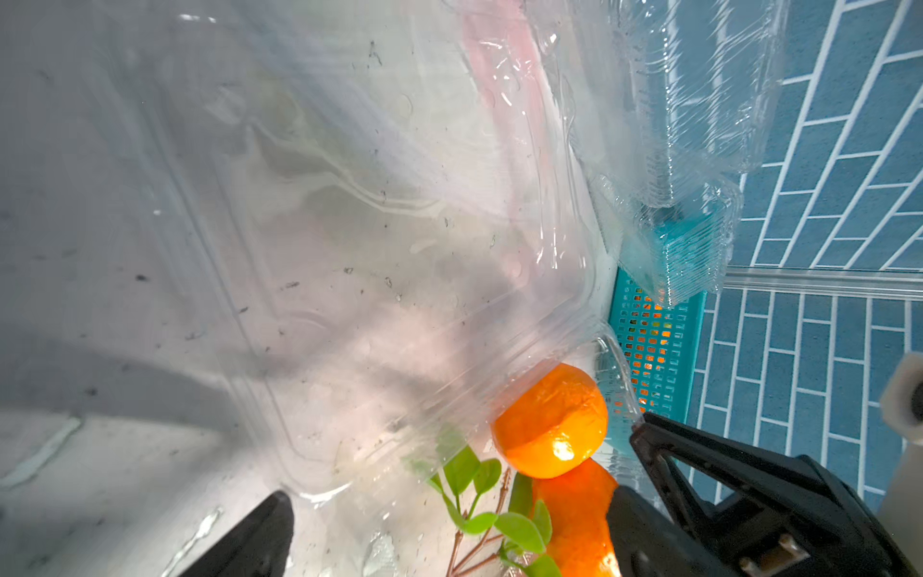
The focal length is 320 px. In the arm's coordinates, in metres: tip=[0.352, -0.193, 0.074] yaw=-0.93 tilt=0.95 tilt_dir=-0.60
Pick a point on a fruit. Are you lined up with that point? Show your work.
Fruit: pixel (549, 431)
Spot straight below the gripper: (335, 422)
Gap right in the picture: about 0.076 m
Gap up in the picture: about -0.019 m
Picture right, in the arm's axes = (cos(yaw), sin(yaw)) = (cos(-0.93), sin(-0.93)) = (0.598, -0.802)
Picture up, in the arm's axes = (-sin(yaw), cos(yaw)) = (0.802, 0.598)
Move = gap right * picture right + gap up * picture up = 0.076 * (0.598, -0.802) + (-0.019) * (0.802, 0.598) = (0.030, -0.072) m
Target = tip + move = (0.352, -0.193) + (0.030, -0.072) = (0.382, -0.265) m
Distance to move = sqrt(0.030^2 + (-0.072)^2) = 0.078 m
Lined up (within 0.02 m)? 0.078 >= 0.02, so no
